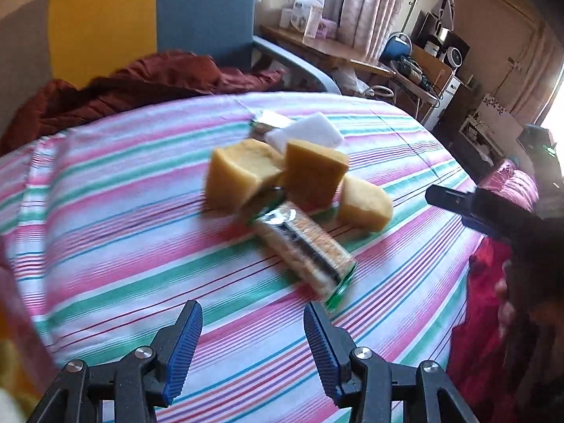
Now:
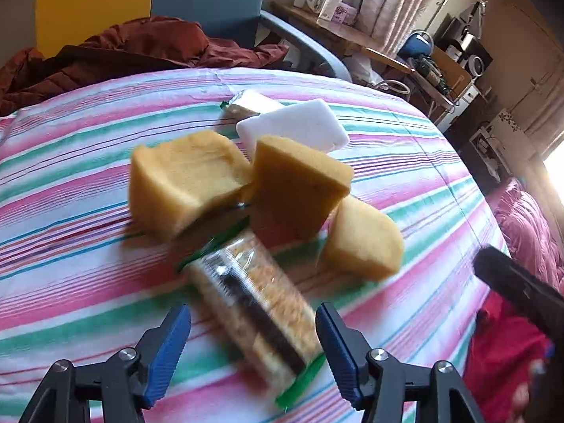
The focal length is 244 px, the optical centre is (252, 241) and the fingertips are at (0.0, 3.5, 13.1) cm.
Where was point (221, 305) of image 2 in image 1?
[280, 242]
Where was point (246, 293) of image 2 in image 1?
[295, 233]
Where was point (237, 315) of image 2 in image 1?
[291, 246]
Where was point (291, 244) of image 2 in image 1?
[315, 211]
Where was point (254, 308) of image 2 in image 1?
[301, 242]
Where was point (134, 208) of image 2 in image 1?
[210, 191]
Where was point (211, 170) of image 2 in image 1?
[260, 162]
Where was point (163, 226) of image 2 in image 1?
[234, 199]
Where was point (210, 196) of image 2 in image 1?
[265, 177]
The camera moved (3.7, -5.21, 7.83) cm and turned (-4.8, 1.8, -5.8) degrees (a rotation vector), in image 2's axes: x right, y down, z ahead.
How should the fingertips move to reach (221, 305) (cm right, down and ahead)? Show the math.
In image 1: (280, 242)
Lens distortion: small
Corrected for the turn = (280, 242) rotated by (4.8, -1.8, 5.8) degrees = (273, 224)
Disparity in y = 224 − 305 = -81 px
Pixels from centre = 224 − 241 = -17 px
Depth = (focal length × move down − pixels from centre × move ahead) / disparity = (244 × (-5.21) − (-17) × 7.83) / (-81) = (-1271.24 − (-133.11)) / (-81) = -1138.13 / (-81) = 14.1 cm
Right of the camera = (x − centre x) × depth / focal length = (221 − 252) × 14.1 / 244 = -1.8 cm
Down from the camera = (y − centre y) × depth / focal length = (305 − 241) × 14.1 / 244 = 3.7 cm
From the fingertips = (right, down, depth) − fingertips = (-1.8, 3.7, 14.1) − (0.0, 3.5, 13.1) = (-1.8, 0.2, 1.0) cm
Between the fingers? maybe
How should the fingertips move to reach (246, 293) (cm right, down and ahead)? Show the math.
In image 1: (295, 233)
Lens distortion: small
Corrected for the turn = (295, 233) rotated by (4.8, -1.8, 5.8) degrees = (289, 217)
Disparity in y = 217 − 293 = -76 px
Pixels from centre = 217 − 241 = -24 px
Depth = (focal length × move down − pixels from centre × move ahead) / disparity = (244 × (-5.21) − (-24) × 7.83) / (-76) = (-1271.24 − (-187.92)) / (-76) = -1083.32 / (-76) = 14.3 cm
Right of the camera = (x − centre x) × depth / focal length = (246 − 252) × 14.3 / 244 = -0.4 cm
Down from the camera = (y − centre y) × depth / focal length = (293 − 241) × 14.3 / 244 = 3.0 cm
From the fingertips = (right, down, depth) − fingertips = (-0.4, 3.0, 14.3) − (0.0, 3.5, 13.1) = (-0.4, -0.5, 1.2) cm
Between the fingers? maybe
